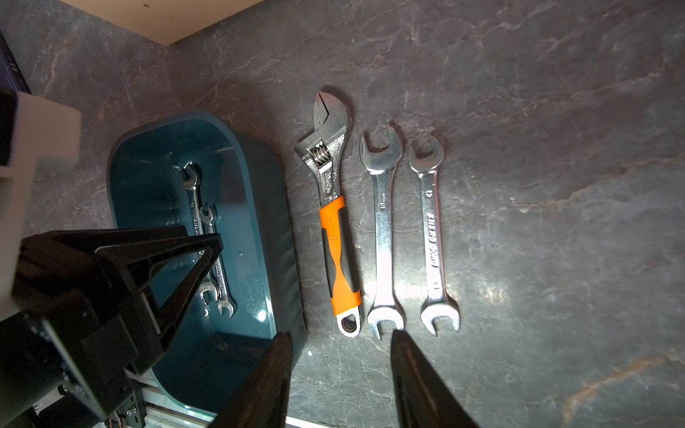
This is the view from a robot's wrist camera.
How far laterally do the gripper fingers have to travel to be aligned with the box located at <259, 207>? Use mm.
Left by 60 mm

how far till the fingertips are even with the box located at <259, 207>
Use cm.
9.7 cm

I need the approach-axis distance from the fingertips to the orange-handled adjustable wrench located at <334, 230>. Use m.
0.118 m

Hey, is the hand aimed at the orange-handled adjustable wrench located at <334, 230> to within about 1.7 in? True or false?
True

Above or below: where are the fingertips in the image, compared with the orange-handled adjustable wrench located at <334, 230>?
Below

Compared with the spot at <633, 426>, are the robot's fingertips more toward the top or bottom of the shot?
Top

